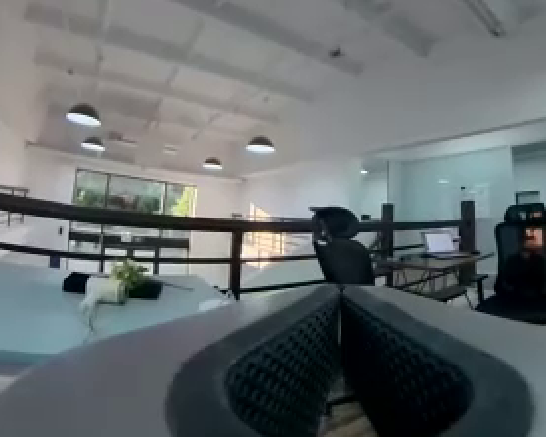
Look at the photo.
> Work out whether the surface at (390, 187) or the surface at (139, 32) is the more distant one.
The surface at (390, 187) is more distant.
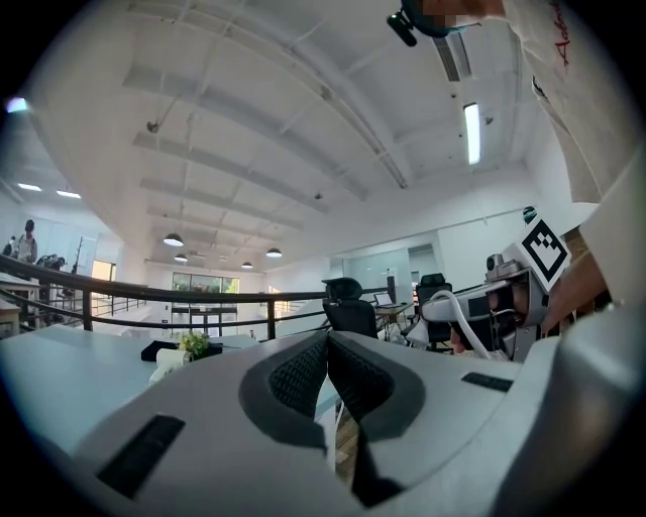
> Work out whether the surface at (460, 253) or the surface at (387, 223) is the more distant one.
The surface at (387, 223) is more distant.
